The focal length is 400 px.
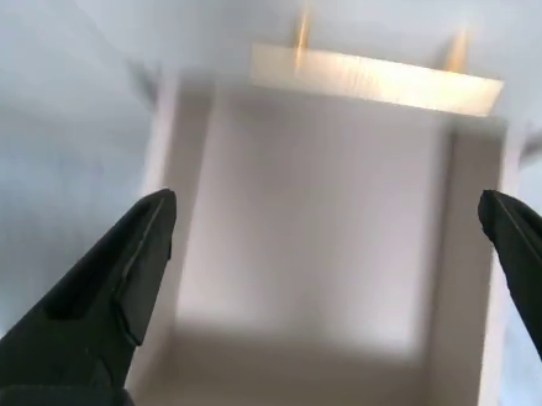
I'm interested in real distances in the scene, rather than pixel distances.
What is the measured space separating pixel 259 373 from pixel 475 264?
0.29 metres

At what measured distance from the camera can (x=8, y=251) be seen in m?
0.95

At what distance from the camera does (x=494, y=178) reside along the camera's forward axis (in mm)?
414

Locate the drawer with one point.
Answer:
[315,223]

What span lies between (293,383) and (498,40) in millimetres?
433

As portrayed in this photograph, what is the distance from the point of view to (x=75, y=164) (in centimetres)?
97.8

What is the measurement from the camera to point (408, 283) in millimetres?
518

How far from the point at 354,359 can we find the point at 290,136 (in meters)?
0.30

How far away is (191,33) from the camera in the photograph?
32.1cm

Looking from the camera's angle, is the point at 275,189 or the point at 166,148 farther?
the point at 275,189

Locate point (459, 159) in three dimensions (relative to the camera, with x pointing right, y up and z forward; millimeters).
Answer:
(245, 56, 510)

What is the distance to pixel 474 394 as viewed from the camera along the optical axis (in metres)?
0.38

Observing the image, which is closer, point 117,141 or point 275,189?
point 275,189

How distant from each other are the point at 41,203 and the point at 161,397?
705mm

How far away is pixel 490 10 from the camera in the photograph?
0.790 ft

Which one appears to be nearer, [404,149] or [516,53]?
[516,53]

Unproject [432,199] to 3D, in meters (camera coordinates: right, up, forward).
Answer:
(0.219, 0.005, 0.535)

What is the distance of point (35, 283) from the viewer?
93.5cm
